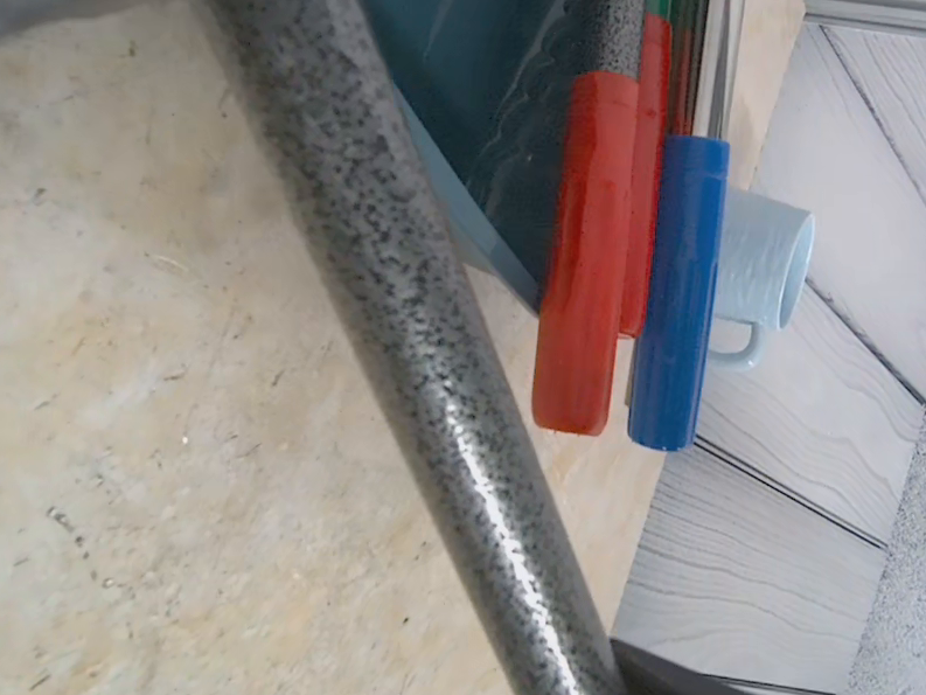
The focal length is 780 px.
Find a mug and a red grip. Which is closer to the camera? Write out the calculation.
Mug: at (765, 230), depth ~ 57.2 cm
Red grip: at (578, 332), depth ~ 24.2 cm
Comparison: 24.2 < 57.2
Closer to the camera: red grip
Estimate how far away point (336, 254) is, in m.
0.12
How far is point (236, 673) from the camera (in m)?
0.29
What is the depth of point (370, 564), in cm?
35.0
